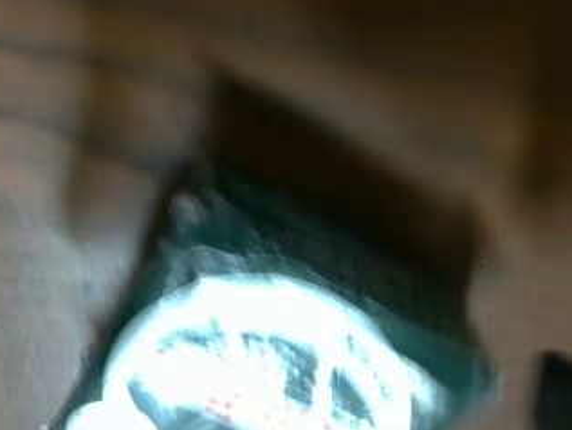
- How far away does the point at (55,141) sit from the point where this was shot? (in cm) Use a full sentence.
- Looking through the camera, the point at (55,141) is about 11.2 cm away.
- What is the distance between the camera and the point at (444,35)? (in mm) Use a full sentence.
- The point at (444,35) is at a depth of 105 mm.
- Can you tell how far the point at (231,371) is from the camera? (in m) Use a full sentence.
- The point at (231,371) sits 0.104 m from the camera.
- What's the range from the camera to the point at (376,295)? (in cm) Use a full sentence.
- The depth of the point at (376,295) is 10.4 cm.
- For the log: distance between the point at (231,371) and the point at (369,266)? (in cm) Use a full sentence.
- Going straight from the point at (231,371) to the point at (369,266) covers 3.1 cm.
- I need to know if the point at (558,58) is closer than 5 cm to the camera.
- No.
